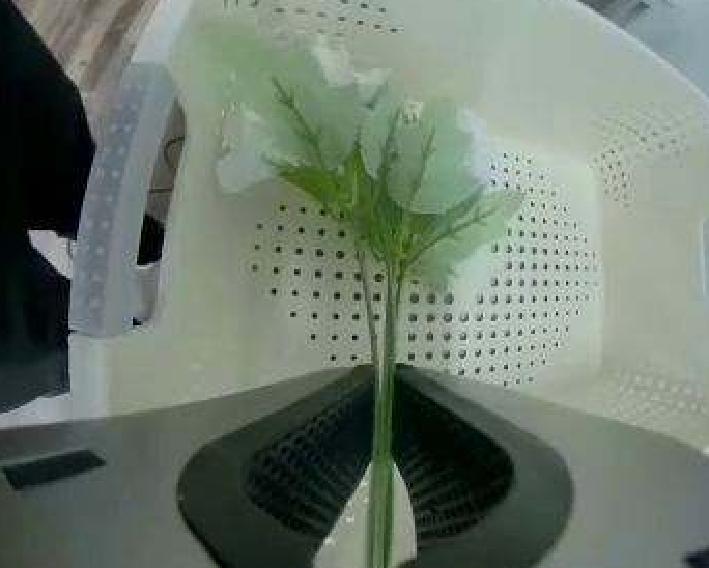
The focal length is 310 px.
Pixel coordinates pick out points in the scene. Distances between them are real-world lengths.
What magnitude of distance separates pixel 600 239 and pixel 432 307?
7.81 inches

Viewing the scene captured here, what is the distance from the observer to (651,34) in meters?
0.554

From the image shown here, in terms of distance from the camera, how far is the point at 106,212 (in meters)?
0.067

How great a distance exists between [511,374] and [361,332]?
0.131 m

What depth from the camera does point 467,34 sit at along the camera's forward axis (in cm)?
12.4

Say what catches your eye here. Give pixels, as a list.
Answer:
- stem (384, 396)
- blooms (367, 158)

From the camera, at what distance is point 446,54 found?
0.143 metres

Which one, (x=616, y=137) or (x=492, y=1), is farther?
(x=616, y=137)

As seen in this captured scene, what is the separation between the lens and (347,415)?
3.95 inches

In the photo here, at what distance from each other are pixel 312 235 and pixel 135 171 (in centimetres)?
14.8

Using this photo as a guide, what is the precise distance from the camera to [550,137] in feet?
0.728

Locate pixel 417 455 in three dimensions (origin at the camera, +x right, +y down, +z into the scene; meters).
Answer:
(0.020, 0.057, 0.101)

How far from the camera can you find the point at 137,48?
6.3 centimetres

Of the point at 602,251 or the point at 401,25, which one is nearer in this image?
the point at 401,25

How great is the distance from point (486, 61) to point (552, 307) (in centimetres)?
21.3

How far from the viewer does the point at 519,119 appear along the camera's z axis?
20.2 centimetres

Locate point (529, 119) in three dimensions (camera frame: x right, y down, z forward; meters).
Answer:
(0.138, -0.125, 0.199)
